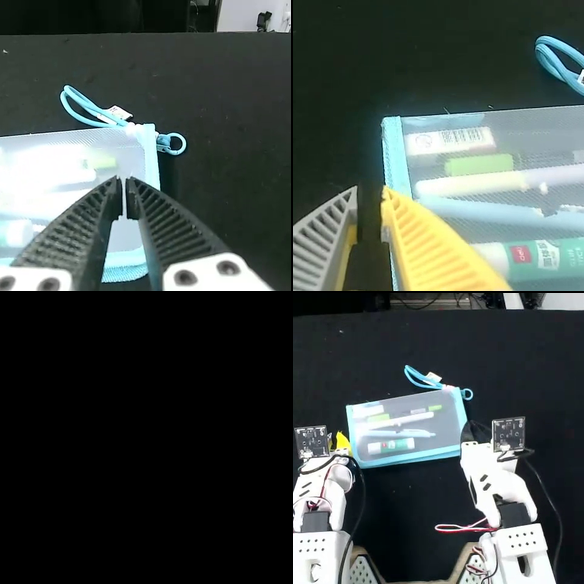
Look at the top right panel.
7 inches — is pixel <320, 128> closer than that to the camera? Answer yes or no.
no
What's the depth of pixel <385, 278> in this frame?
7.6 inches
How much distance separates the camera from pixel <509, 276>?
6.8 inches
Can you tell if pixel <445, 274> is more than 8 inches away from the camera? Answer yes or no.
no
Quick one: depth of pixel <351, 141>?
9.7 inches
